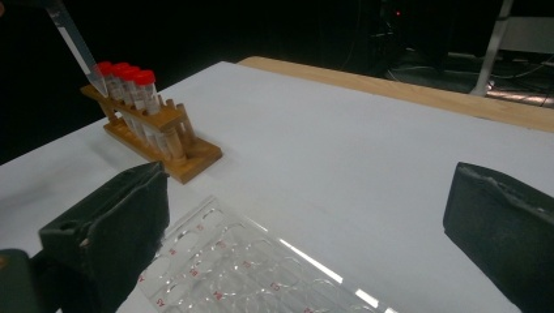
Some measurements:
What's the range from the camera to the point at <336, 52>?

1.637 meters.

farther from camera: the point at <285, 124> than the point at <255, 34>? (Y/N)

N.

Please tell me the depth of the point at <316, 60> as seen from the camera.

1.738 meters.

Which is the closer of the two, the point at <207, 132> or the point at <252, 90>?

The point at <207, 132>.

